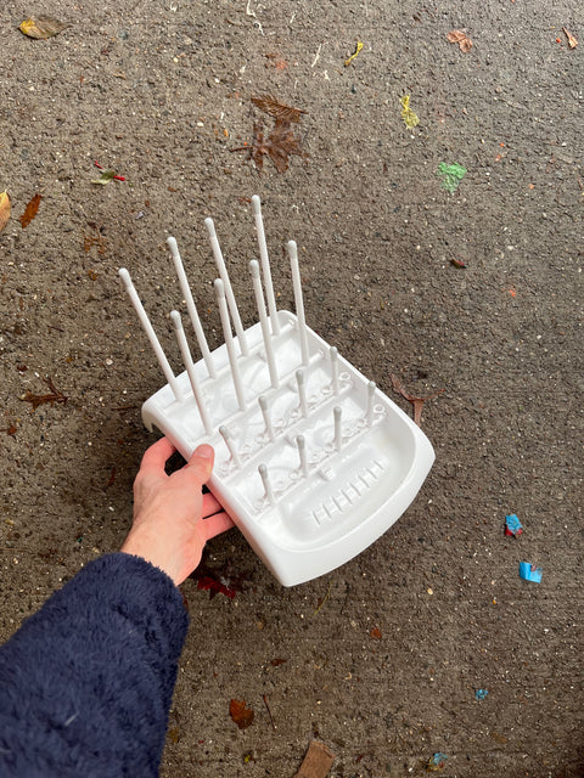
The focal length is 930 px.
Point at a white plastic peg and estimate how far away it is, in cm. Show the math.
Pixel: (191, 306)
Endpoints: (169, 237), (213, 377)
Size in pixels = sqrt((213 - 169)**2 + (377 - 237)**2) = 147 px
True size ~ 12.6 cm
Distance from the camera = focal length * true size / size in pixels = 930 * 12.6 / 147 = 79.7 cm
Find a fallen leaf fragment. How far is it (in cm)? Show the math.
Pixel: (273, 146)
Endpoints: (231, 150), (299, 142)
Size in pixels = sqrt((299 - 231)**2 + (150 - 142)**2) = 68 px
True size ~ 8.3 cm
Distance from the camera = focal length * true size / size in pixels = 930 * 8.3 / 68 = 113.5 cm
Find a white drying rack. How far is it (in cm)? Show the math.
Pixel: (287, 426)
Endpoints: (170, 240), (368, 542)
Size in pixels = sqrt((368 - 170)**2 + (542 - 240)**2) = 361 px
True size ~ 34.7 cm
Distance from the camera = focal length * true size / size in pixels = 930 * 34.7 / 361 = 89.4 cm
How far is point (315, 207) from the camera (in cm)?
111.2
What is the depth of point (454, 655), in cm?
98.0
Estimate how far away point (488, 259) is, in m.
1.115
